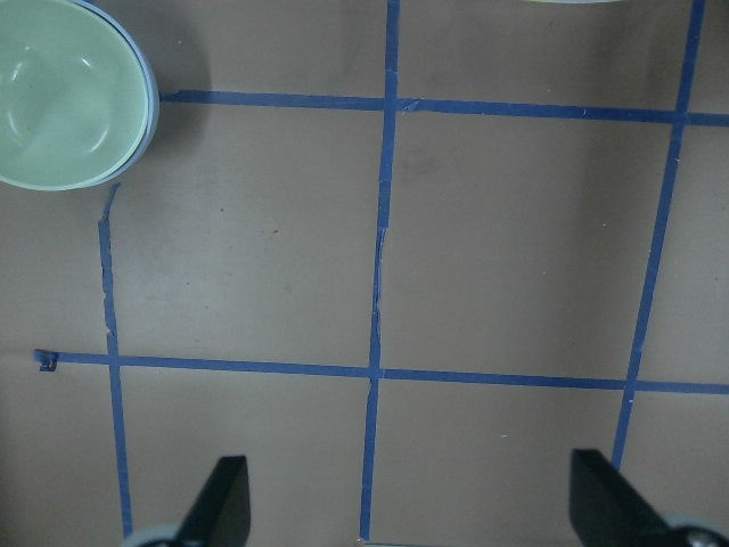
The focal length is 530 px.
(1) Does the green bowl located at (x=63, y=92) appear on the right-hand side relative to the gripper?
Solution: no
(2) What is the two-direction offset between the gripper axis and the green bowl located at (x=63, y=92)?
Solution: Move 260 mm to the left and 174 mm up.
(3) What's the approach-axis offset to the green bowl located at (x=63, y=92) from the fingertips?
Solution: Around 289 mm to go.
